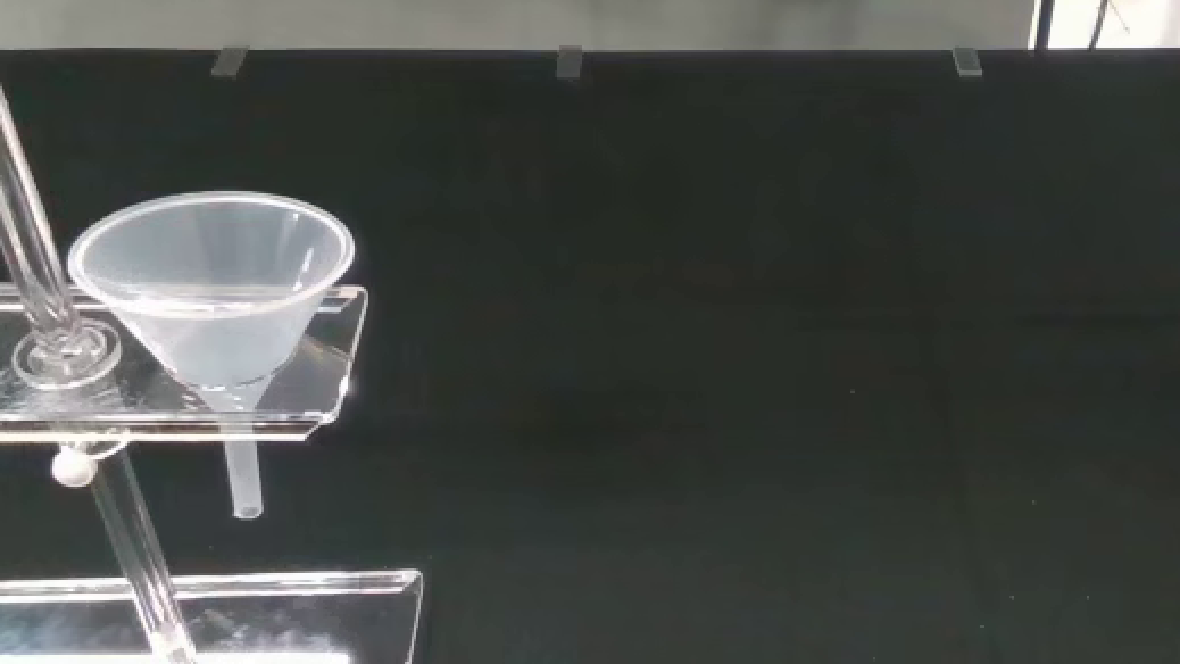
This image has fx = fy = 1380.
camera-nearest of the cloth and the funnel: The funnel
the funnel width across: 7.5 cm
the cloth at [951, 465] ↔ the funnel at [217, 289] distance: 37.6 cm
